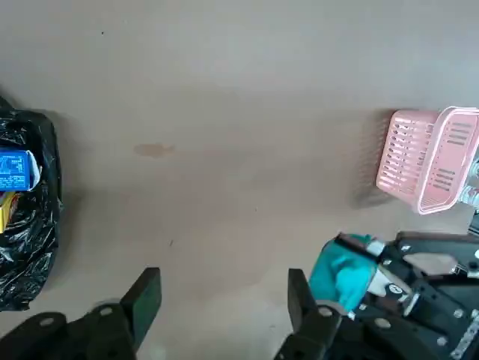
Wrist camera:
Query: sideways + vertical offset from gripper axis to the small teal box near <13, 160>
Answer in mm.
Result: Left 300 millimetres, then up 52 millimetres.
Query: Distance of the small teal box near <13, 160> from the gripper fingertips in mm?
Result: ~383 millimetres.
